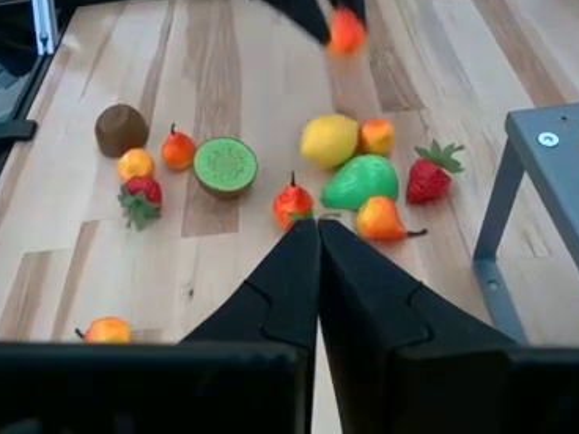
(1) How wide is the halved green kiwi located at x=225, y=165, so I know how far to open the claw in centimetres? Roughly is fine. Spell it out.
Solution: Five centimetres
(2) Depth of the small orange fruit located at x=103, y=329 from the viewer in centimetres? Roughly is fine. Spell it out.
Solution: Thirty-three centimetres
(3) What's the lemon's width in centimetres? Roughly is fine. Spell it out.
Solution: Five centimetres
